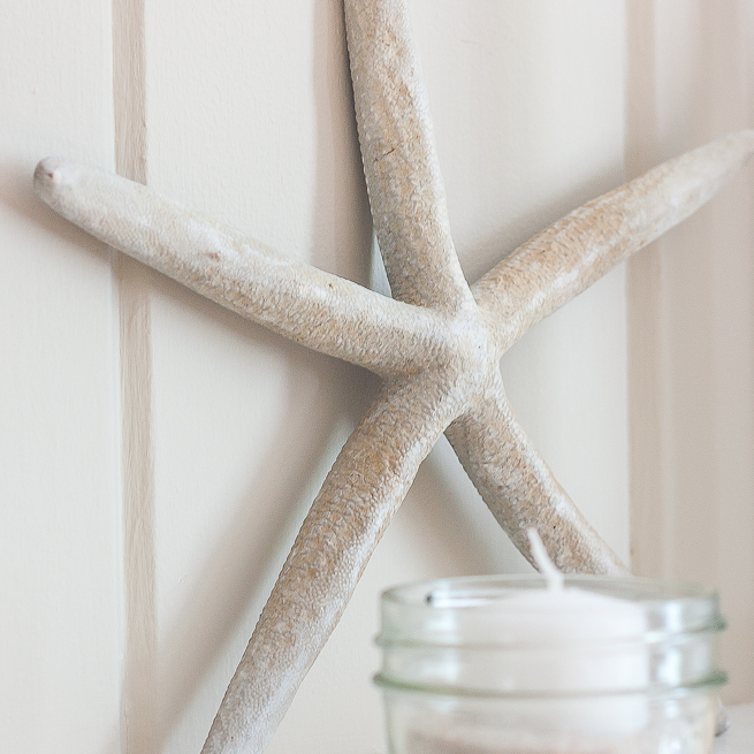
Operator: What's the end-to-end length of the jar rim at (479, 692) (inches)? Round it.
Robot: 3 inches end to end.
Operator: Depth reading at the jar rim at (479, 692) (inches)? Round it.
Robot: I'd estimate 15 inches.
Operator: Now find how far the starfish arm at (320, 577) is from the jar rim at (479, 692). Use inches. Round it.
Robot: 4 inches or so.
